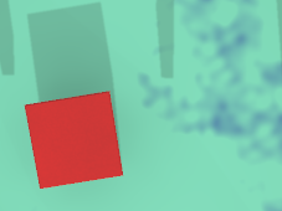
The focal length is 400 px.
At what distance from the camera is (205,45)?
181 mm

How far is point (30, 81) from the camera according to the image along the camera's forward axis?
175 millimetres

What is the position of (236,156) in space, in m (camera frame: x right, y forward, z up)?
(0.042, 0.180, -0.023)

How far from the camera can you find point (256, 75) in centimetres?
18.2

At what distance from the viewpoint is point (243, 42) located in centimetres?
18.2

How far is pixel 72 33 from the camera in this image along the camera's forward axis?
0.177 metres

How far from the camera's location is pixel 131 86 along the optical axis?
0.178 m

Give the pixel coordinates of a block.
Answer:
(73,139)

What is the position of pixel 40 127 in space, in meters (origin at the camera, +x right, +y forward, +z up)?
(-0.036, 0.144, -0.008)

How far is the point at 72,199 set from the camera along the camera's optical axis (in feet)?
0.574

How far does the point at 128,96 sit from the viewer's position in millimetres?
178
